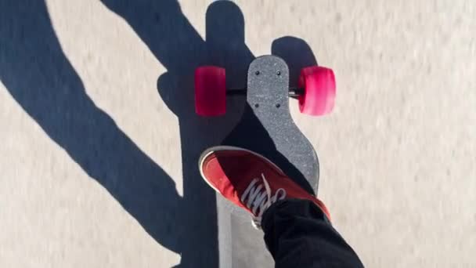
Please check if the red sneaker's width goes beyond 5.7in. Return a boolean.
False
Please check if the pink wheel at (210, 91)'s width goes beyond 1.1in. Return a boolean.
True
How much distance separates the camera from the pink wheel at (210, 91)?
44.3in.
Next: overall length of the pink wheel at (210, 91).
3.2in.
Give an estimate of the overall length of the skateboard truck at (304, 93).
9.1in.
